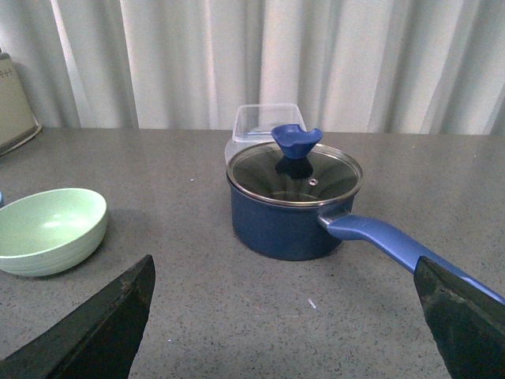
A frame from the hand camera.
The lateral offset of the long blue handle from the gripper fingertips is 4.4 in right.
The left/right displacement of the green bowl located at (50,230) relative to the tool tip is 10.7 in left.
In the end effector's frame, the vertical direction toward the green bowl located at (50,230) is down.
